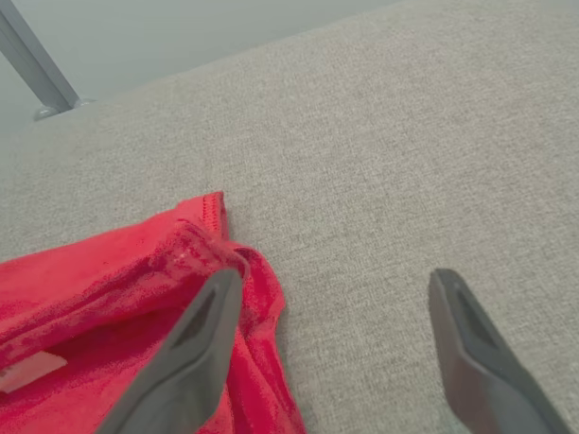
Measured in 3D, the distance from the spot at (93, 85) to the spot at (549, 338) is 0.66 m.
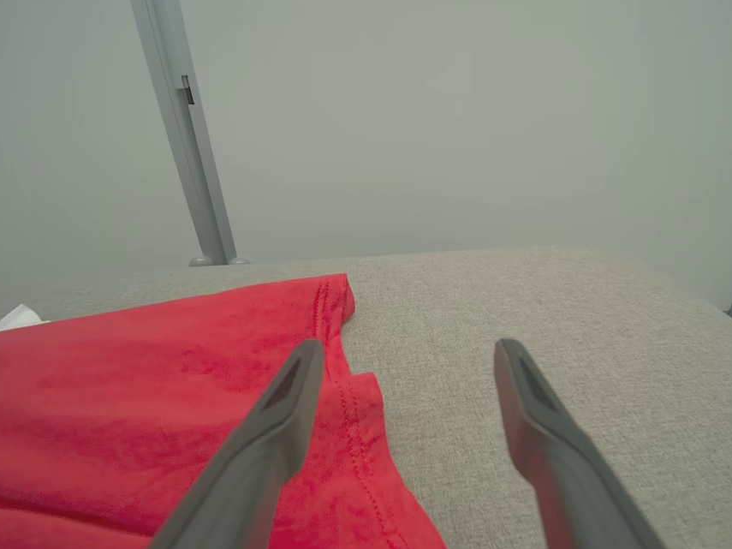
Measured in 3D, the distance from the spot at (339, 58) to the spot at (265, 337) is 0.48 m.
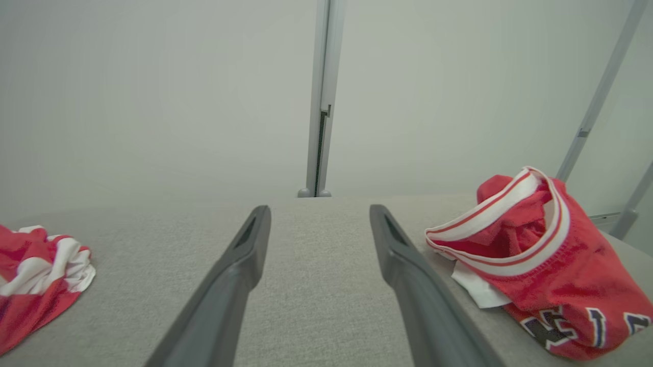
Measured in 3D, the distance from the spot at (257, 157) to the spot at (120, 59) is 0.38 m.
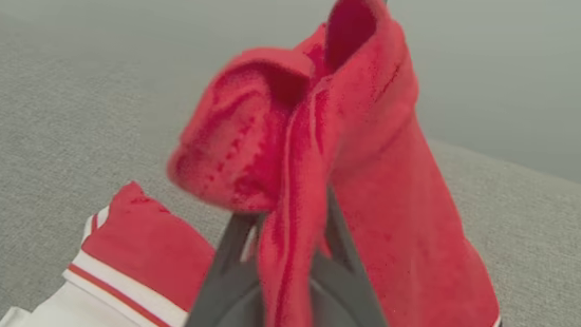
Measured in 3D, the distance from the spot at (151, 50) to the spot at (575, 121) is 0.62 m.
